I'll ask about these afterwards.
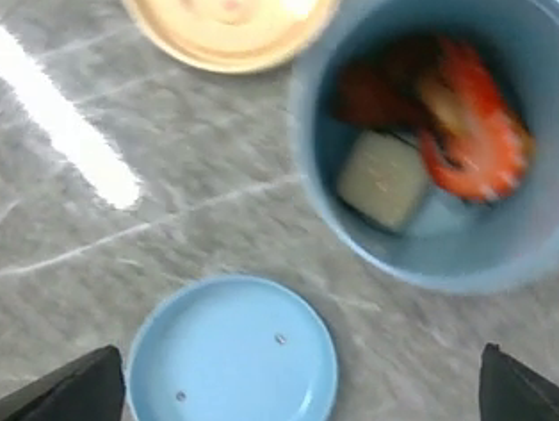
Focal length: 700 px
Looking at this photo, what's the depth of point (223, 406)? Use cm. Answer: 39
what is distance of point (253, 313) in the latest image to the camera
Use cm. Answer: 39
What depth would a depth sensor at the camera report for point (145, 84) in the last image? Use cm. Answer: 40
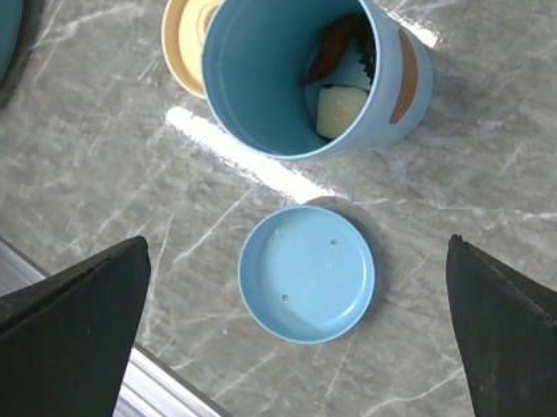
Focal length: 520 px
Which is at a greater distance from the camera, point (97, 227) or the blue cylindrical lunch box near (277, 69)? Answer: point (97, 227)
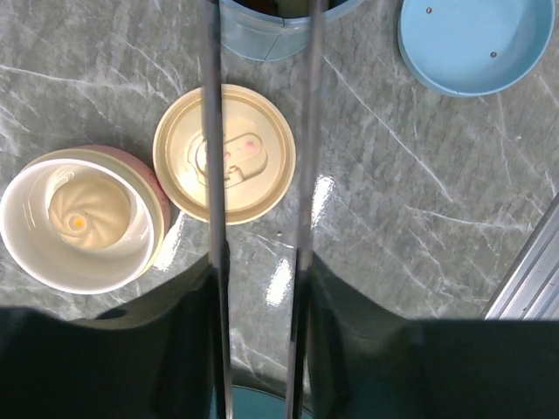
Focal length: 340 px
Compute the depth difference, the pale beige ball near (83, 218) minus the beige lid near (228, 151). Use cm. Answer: -4
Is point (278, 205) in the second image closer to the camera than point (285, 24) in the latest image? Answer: no
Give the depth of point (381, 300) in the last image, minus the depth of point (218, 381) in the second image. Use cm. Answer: -16
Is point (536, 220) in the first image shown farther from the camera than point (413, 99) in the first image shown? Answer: no
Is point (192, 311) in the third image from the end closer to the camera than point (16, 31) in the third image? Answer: no
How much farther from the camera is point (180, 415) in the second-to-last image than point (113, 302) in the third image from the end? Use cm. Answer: 14
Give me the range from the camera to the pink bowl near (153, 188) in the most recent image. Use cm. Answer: 27
